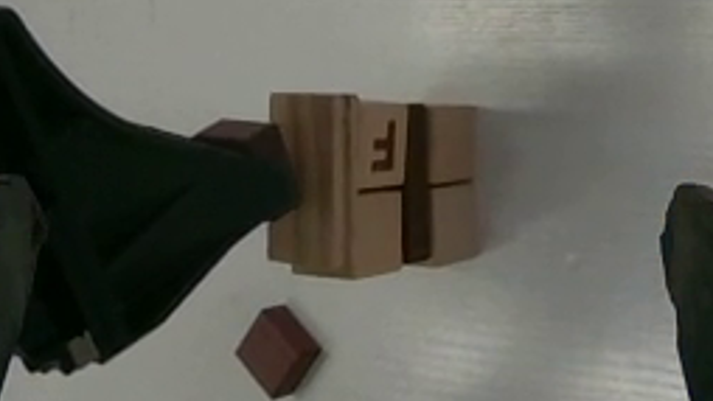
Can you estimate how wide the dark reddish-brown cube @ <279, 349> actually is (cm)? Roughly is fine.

That'd be about 3 centimeters.

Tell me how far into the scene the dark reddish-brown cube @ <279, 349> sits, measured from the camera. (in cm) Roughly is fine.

That's 48 centimeters.

